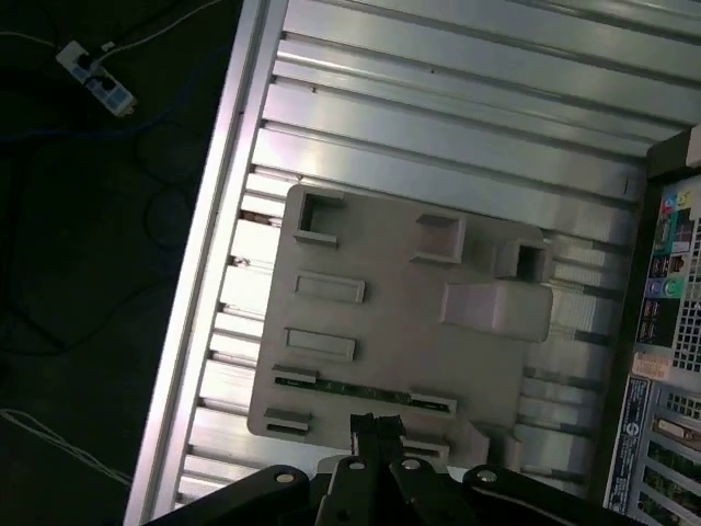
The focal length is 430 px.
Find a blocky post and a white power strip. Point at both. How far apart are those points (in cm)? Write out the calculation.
Blocky post: at (498, 308), depth ≈ 22.2 cm
White power strip: at (96, 80), depth ≈ 116.5 cm
Offset in the image plane ≈ 93.2 cm
Depth offset = 116.5 − 22.2 = 94.3 cm
Straight-line distance = √(offset in the image plane² + depth offset²) = √(93.2² + 94.3²) = 132.6 cm
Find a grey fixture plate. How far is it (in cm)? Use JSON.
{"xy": [383, 330], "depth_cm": 35.4}
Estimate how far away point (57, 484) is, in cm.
115.1
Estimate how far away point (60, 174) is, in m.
1.171
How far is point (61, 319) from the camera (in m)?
1.161
